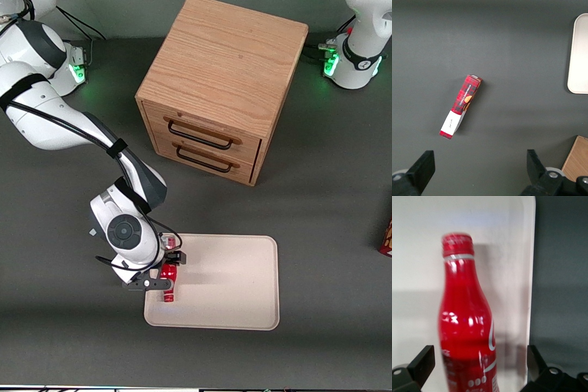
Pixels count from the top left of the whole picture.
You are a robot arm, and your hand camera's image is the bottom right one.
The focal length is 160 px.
### How far does the camera sit from the tray at (x=397, y=257)? Reply in plain English.
That's 0.193 m.

### Find the distance between the bottle at (x=466, y=318) and the camera. Reply in plain English.
It's roughly 0.133 m from the lens.

### what is distance of the point at (x=450, y=334) to the camera
Reply in plain English.
About 0.134 m.

### Distance of the point at (x=555, y=359) from the lens? Reply in plain English.
Approximately 0.187 m.

### Camera distance of the point at (x=450, y=337)? Reply in plain English.
It's 0.134 m away.

